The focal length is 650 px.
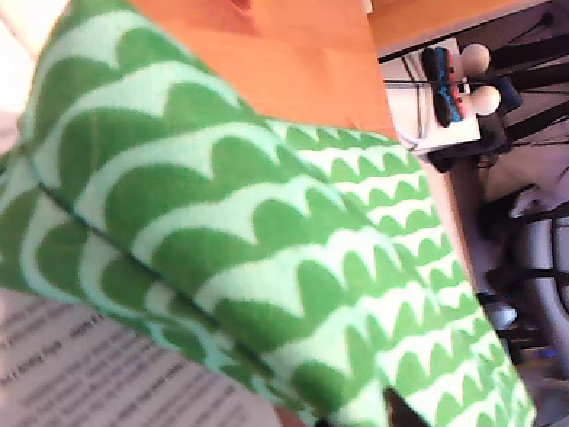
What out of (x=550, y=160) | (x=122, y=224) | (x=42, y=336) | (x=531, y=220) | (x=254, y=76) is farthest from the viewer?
(x=550, y=160)

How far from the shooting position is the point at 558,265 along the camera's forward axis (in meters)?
1.54

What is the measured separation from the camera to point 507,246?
164.6 centimetres

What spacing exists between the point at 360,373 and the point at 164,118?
0.05m

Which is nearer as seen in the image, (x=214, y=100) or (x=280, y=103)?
(x=214, y=100)

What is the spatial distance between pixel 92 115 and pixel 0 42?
11.0cm

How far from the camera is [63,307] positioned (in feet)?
0.65

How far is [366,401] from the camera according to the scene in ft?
0.35

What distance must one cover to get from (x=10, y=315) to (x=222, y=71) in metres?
0.15

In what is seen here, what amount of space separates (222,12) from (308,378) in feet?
0.78

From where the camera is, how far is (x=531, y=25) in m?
2.85

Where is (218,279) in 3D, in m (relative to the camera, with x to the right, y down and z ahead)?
(-0.011, 0.011, 0.108)

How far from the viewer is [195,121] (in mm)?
117

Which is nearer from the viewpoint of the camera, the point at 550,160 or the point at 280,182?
the point at 280,182

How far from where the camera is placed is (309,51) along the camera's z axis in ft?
1.24

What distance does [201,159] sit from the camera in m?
0.11

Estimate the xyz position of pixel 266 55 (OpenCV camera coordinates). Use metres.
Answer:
(-0.008, -0.077, 0.334)

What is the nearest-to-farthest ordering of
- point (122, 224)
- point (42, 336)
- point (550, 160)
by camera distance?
1. point (122, 224)
2. point (42, 336)
3. point (550, 160)

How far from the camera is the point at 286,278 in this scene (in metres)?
0.11

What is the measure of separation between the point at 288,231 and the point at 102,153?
0.109 feet

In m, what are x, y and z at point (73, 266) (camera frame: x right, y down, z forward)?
(-0.039, 0.010, 0.126)

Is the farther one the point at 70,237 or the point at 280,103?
the point at 280,103
